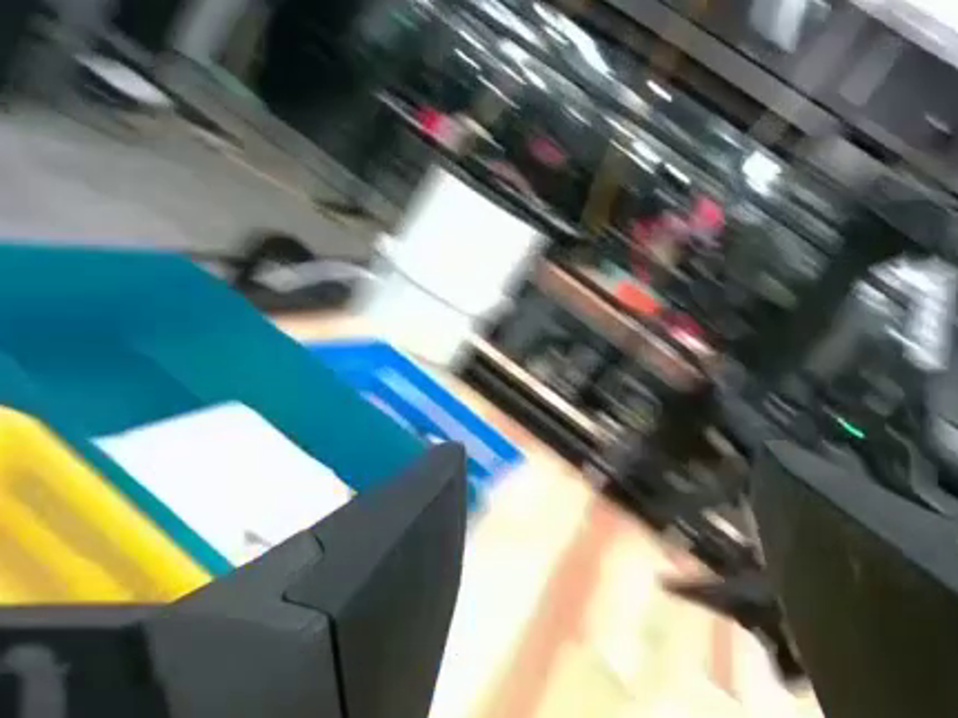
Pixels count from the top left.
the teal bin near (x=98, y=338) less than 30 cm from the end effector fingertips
No

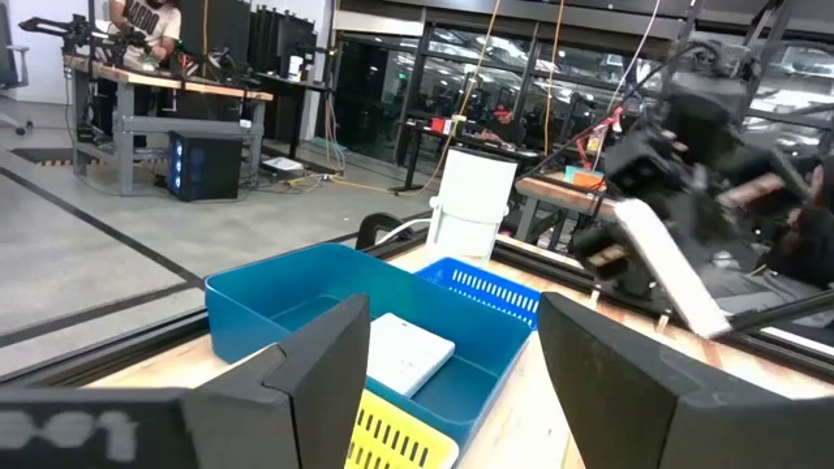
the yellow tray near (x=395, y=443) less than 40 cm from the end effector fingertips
Yes

